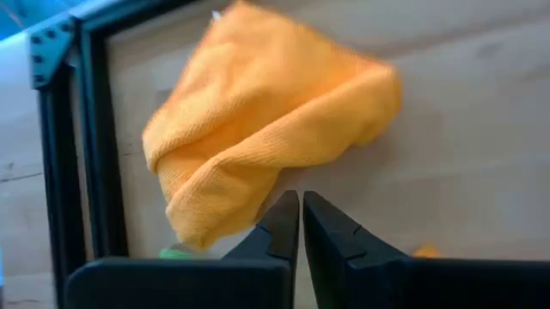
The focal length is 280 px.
- Quick one: fingertip distance to the orange microfiber towel at 267,129?
- ~2.8 in
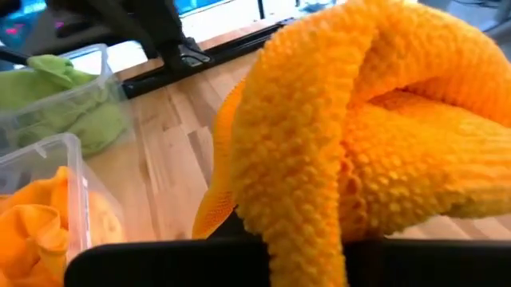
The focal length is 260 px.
- Quick one: fingertip distance to the orange towel at 350,143?
- ~2.0 in
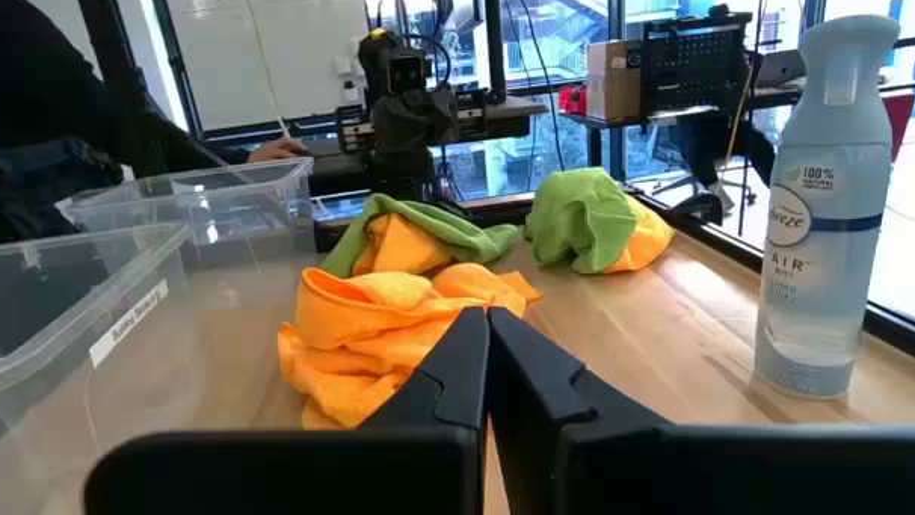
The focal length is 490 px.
- Quick one: fingertip distance to the pale blue spray bottle?
- ~11.3 in
